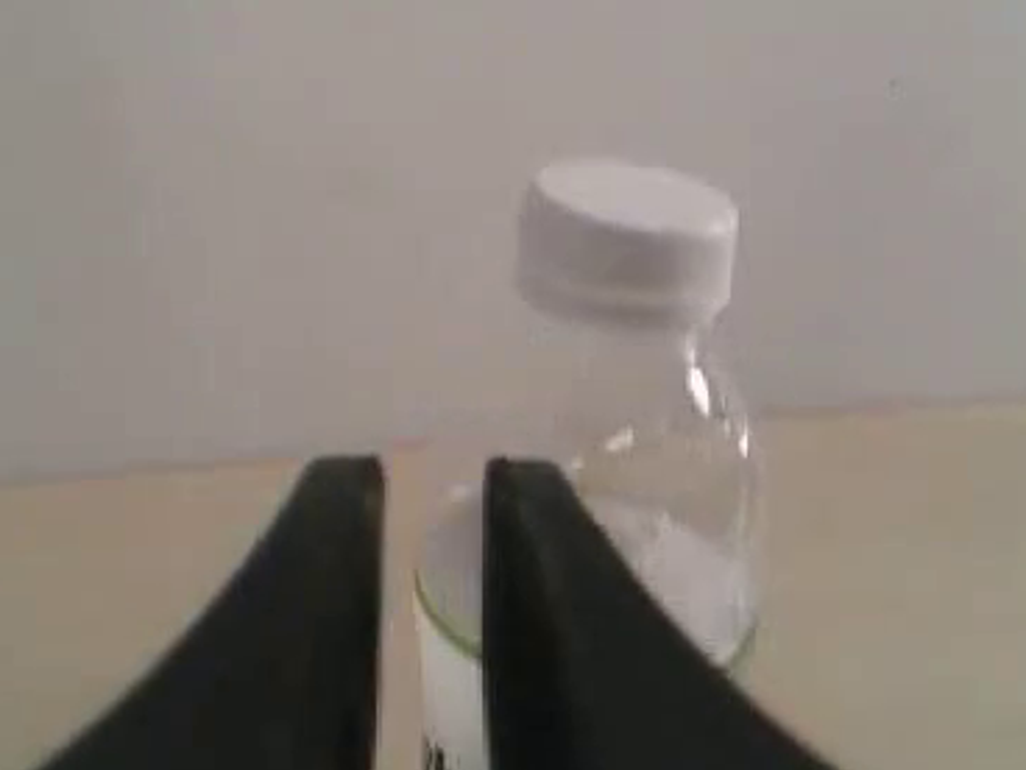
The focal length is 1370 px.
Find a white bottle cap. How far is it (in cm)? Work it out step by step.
Location: (620, 241)
Edges: (518, 229), (731, 254)
Apparent span = √((731 − 518)² + (254 − 229)²) = 214 px
Real span ≈ 3.6 cm
Distance = focal length × real span / apparent span = 1370 × 3.6 / 214 = 23.0 cm
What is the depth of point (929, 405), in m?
0.64
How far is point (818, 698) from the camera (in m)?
0.45
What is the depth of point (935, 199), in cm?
59.2
